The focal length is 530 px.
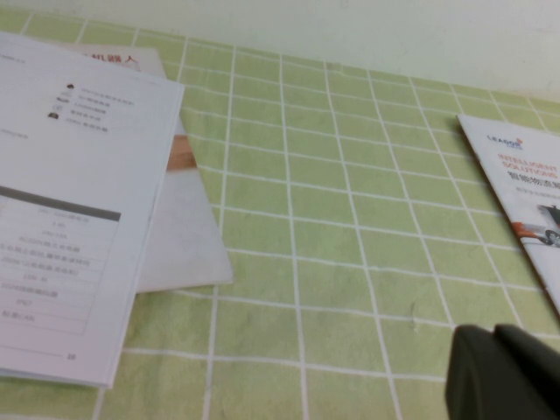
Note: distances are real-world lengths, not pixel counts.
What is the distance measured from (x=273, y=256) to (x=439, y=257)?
12.6 cm

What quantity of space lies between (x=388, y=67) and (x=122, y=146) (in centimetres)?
36.0

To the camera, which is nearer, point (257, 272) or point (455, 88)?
point (257, 272)

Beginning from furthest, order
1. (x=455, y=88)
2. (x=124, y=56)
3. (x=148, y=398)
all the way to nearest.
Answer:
1. (x=455, y=88)
2. (x=124, y=56)
3. (x=148, y=398)

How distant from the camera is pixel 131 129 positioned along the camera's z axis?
0.39 metres

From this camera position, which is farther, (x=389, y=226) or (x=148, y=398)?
(x=389, y=226)

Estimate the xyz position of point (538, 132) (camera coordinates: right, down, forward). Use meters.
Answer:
(0.279, -0.096, 0.576)

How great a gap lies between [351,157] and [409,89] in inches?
7.04

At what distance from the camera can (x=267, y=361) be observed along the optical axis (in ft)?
0.94

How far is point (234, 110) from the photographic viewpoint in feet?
1.55

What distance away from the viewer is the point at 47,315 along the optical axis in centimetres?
26.1

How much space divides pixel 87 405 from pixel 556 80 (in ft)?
2.10

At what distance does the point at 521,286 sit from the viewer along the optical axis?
0.38 m

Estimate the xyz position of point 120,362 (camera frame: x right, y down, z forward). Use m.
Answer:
(-0.079, 0.070, 0.266)

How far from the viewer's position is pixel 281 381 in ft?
0.91

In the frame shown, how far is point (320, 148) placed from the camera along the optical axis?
0.46 m

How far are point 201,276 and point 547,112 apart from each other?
0.51 m

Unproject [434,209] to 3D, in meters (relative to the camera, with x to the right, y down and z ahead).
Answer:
(0.126, -0.010, 0.429)

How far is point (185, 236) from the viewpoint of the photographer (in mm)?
339

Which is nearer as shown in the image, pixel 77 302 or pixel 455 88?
pixel 77 302

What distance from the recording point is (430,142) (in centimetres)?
51.3

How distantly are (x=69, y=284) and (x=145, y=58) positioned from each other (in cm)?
29.3

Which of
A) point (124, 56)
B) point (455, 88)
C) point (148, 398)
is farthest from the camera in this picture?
point (455, 88)
